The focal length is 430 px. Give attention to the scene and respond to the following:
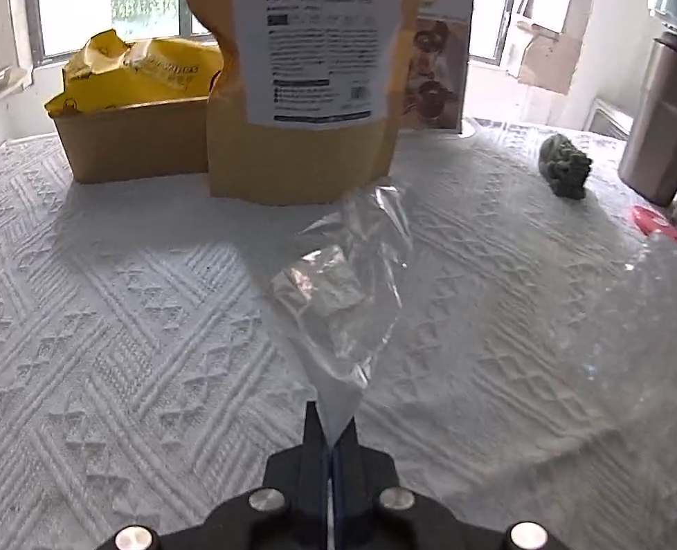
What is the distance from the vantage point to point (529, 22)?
1593 mm

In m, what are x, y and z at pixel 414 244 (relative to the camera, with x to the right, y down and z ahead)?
(0.042, -0.017, 0.231)

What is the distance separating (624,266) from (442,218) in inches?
5.25

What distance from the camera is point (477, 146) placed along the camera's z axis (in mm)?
346

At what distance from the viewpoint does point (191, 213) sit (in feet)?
0.78

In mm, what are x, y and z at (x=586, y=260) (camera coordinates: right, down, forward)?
(159, -12, 240)

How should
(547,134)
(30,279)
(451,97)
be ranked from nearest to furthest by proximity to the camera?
(30,279) < (451,97) < (547,134)

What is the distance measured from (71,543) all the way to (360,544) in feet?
0.34

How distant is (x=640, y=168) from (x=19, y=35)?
7.334ft

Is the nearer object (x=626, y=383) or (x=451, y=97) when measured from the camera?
(x=626, y=383)

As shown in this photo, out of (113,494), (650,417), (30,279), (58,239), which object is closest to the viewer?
(113,494)

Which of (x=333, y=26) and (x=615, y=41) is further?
(x=615, y=41)

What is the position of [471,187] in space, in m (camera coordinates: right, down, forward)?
(0.095, -0.063, 0.289)

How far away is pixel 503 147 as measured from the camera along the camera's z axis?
357 millimetres

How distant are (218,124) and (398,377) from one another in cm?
16.2

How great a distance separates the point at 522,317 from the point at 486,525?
0.354 ft

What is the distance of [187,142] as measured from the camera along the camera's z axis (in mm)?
251

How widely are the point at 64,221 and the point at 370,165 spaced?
0.20m

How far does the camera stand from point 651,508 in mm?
121

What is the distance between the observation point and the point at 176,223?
230 mm

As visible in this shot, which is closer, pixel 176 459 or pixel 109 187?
pixel 176 459

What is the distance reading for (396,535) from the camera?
7.0 centimetres

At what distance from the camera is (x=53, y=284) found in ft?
0.60
